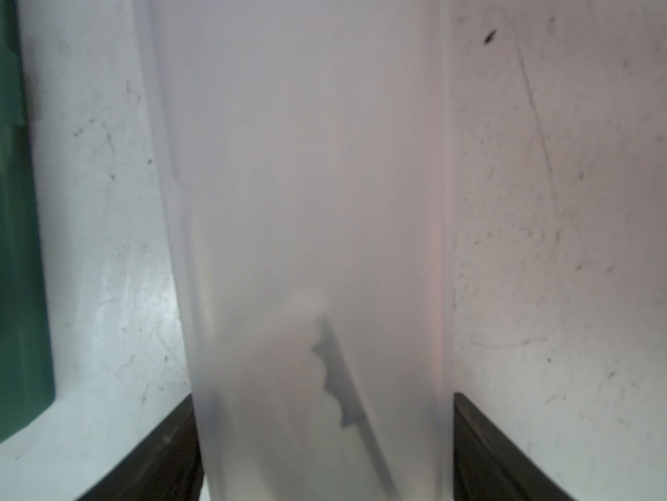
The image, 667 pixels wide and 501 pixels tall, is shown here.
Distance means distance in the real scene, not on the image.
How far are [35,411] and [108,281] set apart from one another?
0.045 metres

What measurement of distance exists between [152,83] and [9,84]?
0.122ft

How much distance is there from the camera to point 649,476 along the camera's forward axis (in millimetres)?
108

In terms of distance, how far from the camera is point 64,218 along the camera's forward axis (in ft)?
0.288

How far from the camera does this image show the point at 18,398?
8.5cm

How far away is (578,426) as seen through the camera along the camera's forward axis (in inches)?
4.10

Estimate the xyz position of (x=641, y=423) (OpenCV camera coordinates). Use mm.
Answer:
(115, 60, 104)

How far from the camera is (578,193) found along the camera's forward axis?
92 millimetres

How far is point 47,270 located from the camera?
0.090m

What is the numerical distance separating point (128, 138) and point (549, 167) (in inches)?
5.23

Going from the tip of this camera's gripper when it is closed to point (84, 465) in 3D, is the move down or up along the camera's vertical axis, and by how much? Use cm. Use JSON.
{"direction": "down", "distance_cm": 2.1}

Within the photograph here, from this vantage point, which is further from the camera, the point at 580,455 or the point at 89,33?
the point at 580,455

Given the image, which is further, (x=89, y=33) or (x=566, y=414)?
(x=566, y=414)

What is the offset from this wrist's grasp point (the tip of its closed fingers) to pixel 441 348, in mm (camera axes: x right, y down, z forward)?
(36, -20, 0)

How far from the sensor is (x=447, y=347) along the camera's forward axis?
3.77 inches

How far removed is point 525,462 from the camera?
69mm

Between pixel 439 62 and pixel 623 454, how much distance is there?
150 mm

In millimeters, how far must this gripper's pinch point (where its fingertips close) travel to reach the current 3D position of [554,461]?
87

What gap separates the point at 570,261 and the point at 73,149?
0.536 feet

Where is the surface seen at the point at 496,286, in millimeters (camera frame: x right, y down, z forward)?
(56, 12, 96)

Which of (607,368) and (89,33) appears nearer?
(89,33)

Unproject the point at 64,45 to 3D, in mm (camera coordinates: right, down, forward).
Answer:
(-78, -55, 81)

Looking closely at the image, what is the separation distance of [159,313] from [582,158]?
14.6 cm

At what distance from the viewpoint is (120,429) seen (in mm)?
98

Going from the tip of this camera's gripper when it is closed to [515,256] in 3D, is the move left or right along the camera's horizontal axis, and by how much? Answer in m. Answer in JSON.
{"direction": "right", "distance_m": 0.061}
